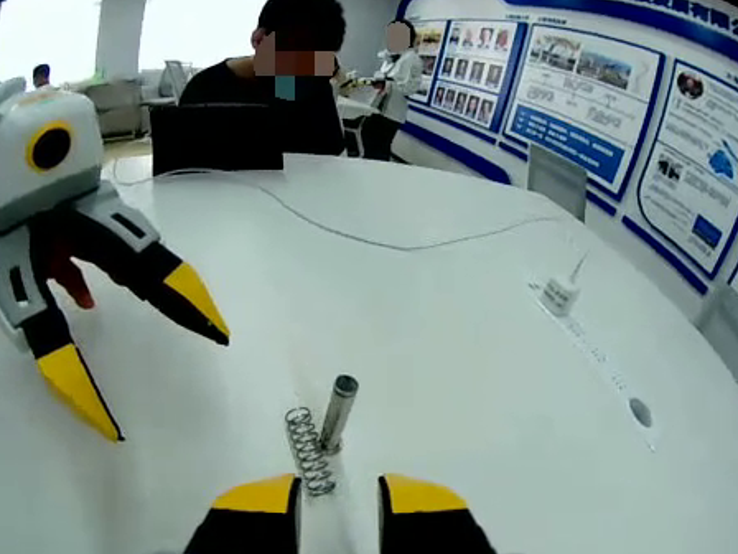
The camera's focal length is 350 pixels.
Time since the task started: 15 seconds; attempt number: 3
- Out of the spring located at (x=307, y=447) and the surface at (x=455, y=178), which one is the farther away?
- The surface at (x=455, y=178).
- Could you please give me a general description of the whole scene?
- A robot gripper is over a white table, with a coiled spring and a small metal cylinder in front of it and another robot hand reaching in from the left. Farther back on the table are a dark screen-like panel, a thin cable and a small white bottle-like item on a white strip. People are visible in the background, and blue and white display boards line the wall on the right.
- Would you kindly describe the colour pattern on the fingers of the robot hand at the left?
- The fingers are grey and black with bright yellow tips.
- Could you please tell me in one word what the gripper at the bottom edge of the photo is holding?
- Nothing
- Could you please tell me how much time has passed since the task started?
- 15 seconds
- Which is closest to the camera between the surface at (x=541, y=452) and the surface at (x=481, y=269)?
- The surface at (x=541, y=452).
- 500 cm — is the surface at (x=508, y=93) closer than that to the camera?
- Yes.
